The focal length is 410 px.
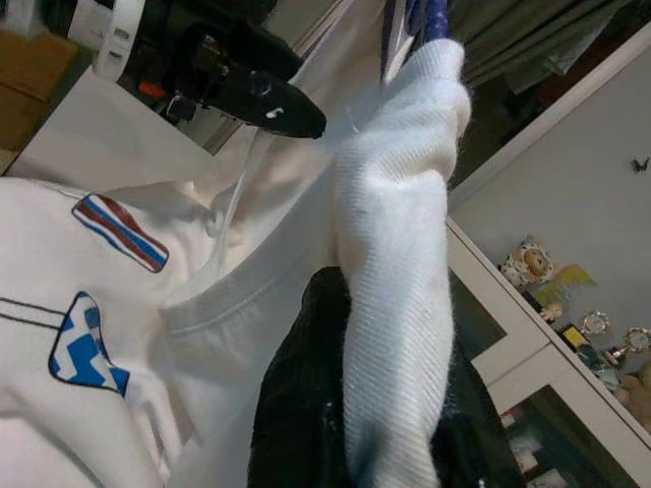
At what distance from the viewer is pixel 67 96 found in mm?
358

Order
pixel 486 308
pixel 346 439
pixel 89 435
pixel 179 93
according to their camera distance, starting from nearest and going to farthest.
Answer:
pixel 346 439
pixel 89 435
pixel 179 93
pixel 486 308

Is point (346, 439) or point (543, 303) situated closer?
point (346, 439)

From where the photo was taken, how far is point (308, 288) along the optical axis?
79 mm

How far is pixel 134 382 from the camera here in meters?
0.19

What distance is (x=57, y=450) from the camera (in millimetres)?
154

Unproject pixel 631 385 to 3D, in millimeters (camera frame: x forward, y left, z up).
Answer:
(1061, -798, -385)

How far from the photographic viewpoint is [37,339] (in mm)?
165

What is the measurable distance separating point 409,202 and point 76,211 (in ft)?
0.71

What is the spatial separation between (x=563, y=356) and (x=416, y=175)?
991 mm

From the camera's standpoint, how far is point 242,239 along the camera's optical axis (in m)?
0.25

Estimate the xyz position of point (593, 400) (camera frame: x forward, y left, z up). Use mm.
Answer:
(849, -561, -339)

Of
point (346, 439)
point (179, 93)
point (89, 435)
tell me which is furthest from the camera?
point (179, 93)

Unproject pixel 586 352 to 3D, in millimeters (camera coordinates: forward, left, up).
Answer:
(919, -592, -258)

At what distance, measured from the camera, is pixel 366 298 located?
0.202ft

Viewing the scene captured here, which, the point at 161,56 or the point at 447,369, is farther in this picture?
the point at 161,56

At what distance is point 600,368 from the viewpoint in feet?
2.86

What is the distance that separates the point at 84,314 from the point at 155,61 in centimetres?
13.1

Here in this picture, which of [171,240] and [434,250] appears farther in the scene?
[171,240]

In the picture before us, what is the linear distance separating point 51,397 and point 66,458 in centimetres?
2.3

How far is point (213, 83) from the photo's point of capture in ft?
0.71

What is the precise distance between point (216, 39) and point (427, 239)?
0.20 m

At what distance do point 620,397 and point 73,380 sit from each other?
1285 millimetres
